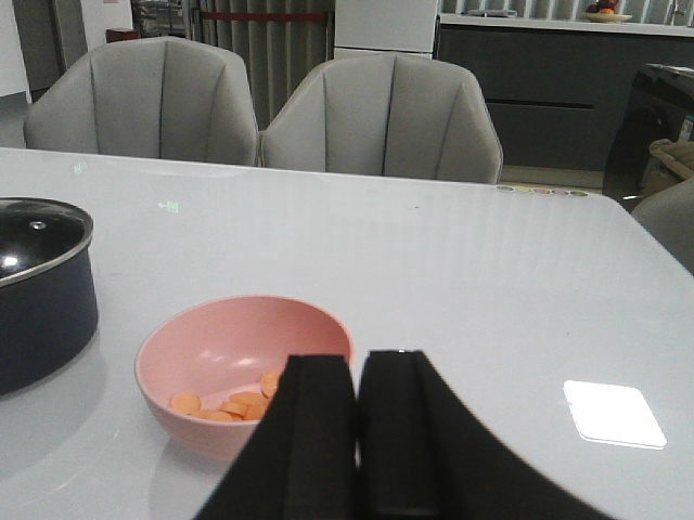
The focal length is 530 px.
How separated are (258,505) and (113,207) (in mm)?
717

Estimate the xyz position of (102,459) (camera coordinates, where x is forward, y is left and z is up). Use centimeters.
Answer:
(33.5, 15.6, -13.2)

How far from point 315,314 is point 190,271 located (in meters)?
0.209

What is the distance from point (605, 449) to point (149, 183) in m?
0.688

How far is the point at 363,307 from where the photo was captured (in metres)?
0.508

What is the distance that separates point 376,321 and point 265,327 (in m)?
0.118

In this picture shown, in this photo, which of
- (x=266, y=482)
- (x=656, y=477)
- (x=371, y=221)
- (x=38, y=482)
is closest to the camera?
(x=266, y=482)

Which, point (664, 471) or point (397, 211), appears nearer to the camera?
point (664, 471)

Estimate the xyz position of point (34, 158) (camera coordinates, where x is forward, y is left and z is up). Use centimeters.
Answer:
(89.2, 52.8, 15.0)

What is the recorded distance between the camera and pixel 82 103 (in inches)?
43.30

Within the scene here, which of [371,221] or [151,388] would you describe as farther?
[371,221]

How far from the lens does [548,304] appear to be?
527 millimetres

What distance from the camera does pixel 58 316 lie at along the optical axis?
1.281ft

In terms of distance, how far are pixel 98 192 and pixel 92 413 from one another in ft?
1.550

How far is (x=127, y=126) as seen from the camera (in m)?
1.138

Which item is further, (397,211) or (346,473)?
(397,211)

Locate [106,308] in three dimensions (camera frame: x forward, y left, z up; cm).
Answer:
(49.0, 22.4, -5.4)

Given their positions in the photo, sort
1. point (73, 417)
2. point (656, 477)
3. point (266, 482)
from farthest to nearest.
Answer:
point (73, 417)
point (656, 477)
point (266, 482)

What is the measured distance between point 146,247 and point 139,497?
13.62 inches

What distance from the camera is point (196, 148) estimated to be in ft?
3.714

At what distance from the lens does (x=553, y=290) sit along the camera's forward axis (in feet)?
1.812

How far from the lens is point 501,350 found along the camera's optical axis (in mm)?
455

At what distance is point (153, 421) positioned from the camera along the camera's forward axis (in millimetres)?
366
